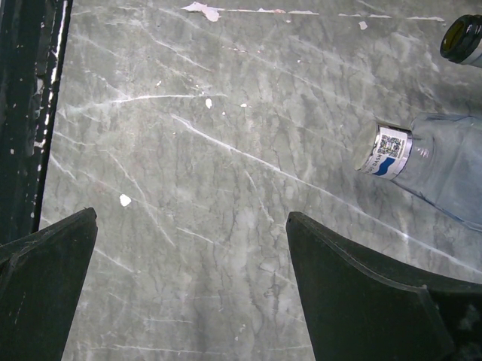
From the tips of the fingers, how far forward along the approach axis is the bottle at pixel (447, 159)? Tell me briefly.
Estimated 0.042 meters.
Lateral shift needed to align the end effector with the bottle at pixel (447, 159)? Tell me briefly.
Probably 0.142 meters right.
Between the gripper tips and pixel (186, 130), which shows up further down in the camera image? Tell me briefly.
In the camera image, the gripper tips appear further down.
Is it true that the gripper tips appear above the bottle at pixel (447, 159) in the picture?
No.
